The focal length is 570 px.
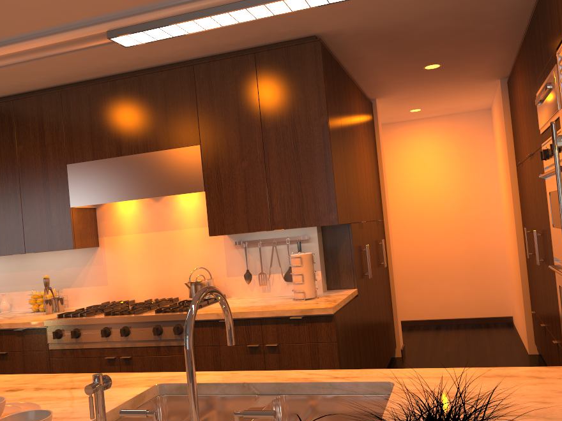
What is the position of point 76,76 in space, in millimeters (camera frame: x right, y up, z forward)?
(-1448, 951, 4013)

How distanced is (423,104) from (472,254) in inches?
78.3

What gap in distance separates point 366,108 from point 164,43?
2.29 m

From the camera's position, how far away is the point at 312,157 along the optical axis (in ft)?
11.8

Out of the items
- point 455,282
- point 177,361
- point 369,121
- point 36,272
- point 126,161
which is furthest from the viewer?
point 455,282

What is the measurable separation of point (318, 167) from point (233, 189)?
1.96ft

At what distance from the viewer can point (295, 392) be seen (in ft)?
5.58

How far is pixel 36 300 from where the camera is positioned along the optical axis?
4341 millimetres

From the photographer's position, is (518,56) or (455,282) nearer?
(518,56)

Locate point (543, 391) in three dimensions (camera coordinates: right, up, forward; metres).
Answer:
(0.65, -0.45, 1.40)

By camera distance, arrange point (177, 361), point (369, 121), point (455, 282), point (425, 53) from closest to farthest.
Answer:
point (177, 361)
point (425, 53)
point (369, 121)
point (455, 282)

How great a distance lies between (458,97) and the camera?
5996 mm

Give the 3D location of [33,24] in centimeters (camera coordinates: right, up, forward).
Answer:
(-132, 100, 303)

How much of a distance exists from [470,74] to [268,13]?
4285 mm

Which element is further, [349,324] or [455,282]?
[455,282]

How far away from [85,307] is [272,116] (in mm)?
2128

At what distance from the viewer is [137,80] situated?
3966 mm

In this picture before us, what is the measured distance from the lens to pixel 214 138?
3.79m

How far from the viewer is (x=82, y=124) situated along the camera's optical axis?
4103mm

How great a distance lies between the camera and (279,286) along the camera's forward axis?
397 cm

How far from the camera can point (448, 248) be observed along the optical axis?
701 centimetres

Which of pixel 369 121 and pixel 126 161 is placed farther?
pixel 369 121

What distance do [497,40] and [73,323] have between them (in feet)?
11.6
